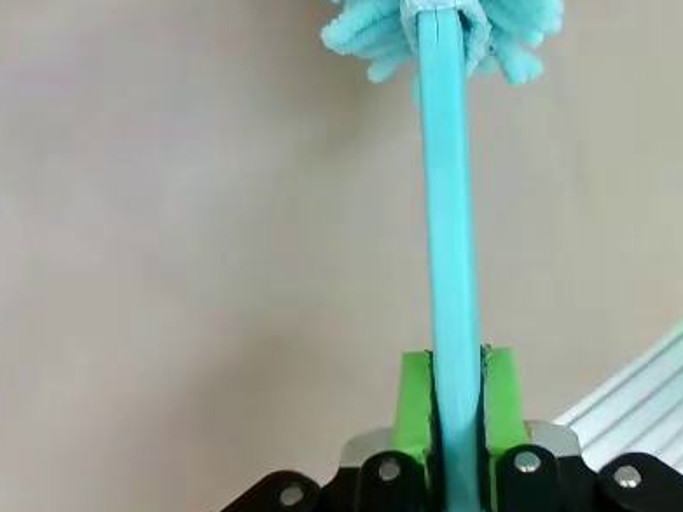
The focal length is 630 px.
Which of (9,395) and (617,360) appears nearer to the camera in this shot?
(9,395)

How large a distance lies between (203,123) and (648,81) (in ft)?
0.822

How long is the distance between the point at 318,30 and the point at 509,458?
0.235 m

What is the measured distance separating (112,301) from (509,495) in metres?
0.227

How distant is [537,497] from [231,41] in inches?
9.67

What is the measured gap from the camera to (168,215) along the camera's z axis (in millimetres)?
281

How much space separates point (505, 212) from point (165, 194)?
16.8 centimetres

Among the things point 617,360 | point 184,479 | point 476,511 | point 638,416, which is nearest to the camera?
point 476,511

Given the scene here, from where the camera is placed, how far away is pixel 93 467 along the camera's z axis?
28.2 centimetres

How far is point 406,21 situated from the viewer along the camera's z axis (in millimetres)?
132

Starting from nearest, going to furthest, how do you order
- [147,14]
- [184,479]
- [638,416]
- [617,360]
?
[147,14] < [184,479] < [617,360] < [638,416]

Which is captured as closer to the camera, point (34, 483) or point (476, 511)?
point (476, 511)

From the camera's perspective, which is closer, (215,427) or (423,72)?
(423,72)

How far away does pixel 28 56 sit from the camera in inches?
10.22

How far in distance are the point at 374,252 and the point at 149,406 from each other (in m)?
0.130

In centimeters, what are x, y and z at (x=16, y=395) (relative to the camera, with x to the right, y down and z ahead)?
(-15.6, 6.8, 27.2)

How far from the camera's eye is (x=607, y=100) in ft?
1.065

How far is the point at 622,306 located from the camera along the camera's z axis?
0.338 m

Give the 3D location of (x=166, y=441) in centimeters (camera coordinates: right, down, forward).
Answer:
(-8.5, 8.9, 28.9)

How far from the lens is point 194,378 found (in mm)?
290

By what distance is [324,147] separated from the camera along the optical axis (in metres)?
0.294

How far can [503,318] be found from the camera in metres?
0.321

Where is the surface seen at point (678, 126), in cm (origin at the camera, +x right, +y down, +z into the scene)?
(20.1, -7.6, 33.8)
